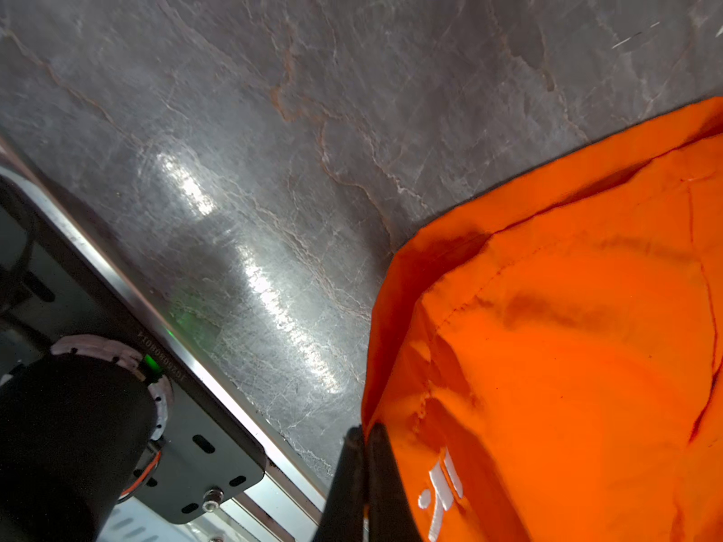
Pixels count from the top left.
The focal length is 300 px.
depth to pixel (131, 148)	13.1 centimetres
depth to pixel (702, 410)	22.4 centimetres
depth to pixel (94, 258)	15.4 centimetres
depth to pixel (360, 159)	14.7 centimetres
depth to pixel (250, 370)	17.8 centimetres
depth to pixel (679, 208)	17.8 centimetres
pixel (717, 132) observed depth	17.0 centimetres
